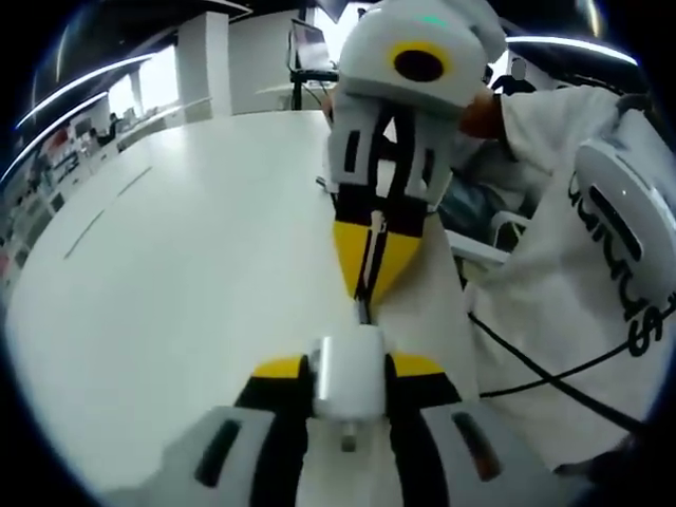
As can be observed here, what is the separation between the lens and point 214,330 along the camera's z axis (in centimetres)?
13.2

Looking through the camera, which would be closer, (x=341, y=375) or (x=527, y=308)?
(x=341, y=375)

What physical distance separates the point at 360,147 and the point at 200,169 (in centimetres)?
32.7

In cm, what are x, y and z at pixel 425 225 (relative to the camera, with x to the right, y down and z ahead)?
(8.7, -2.8, 22.0)

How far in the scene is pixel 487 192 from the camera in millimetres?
635

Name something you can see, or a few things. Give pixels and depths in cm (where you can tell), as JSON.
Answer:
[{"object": "white shirt", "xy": [549, 242]}, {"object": "white charger adapter", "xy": [349, 379], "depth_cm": 8.2}, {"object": "wide white table", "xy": [189, 264], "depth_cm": 17.0}, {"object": "dark Type-C plug", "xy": [362, 308], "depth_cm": 14.1}]

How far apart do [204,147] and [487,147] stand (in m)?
0.782

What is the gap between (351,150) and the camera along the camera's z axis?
0.399 feet

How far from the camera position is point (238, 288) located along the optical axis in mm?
158

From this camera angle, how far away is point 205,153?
1.189 ft

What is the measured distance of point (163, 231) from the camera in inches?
7.84

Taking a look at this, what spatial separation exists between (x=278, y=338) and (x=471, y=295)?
1.336 ft

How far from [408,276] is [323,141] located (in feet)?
1.069

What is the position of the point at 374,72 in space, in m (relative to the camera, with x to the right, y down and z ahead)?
(0.016, -0.089, 0.083)

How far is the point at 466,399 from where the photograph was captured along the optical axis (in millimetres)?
103

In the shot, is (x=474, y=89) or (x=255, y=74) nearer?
(x=474, y=89)

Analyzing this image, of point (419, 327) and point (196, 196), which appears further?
point (196, 196)

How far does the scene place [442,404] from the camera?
2.38 inches
